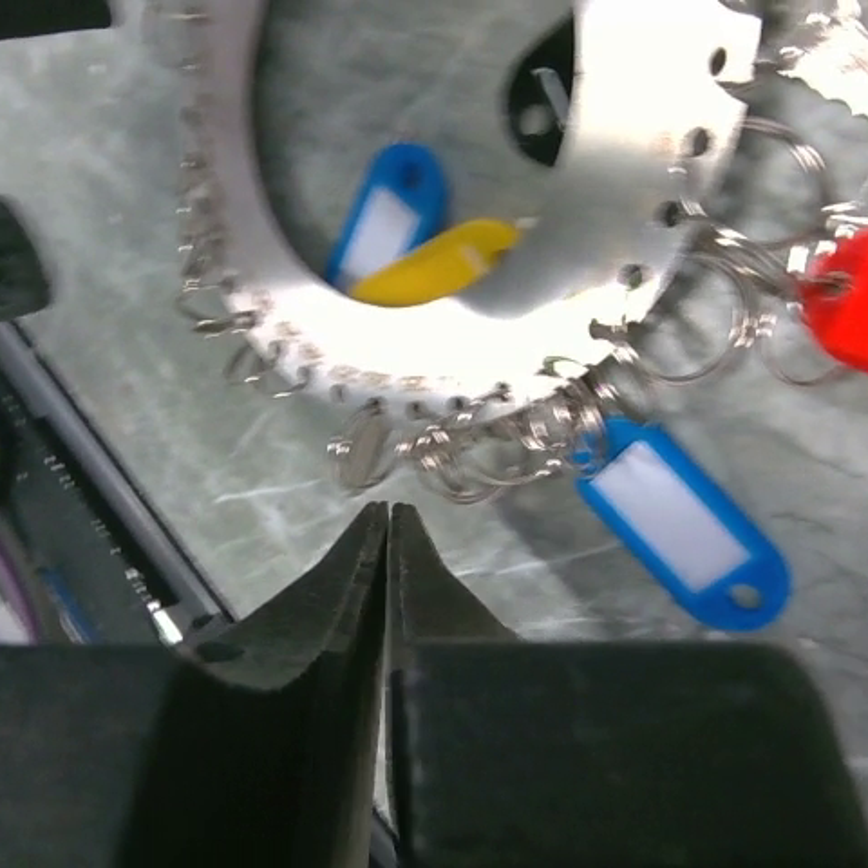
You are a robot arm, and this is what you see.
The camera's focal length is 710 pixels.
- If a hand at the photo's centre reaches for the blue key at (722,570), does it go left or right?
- right
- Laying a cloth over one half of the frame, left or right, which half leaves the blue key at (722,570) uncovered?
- left
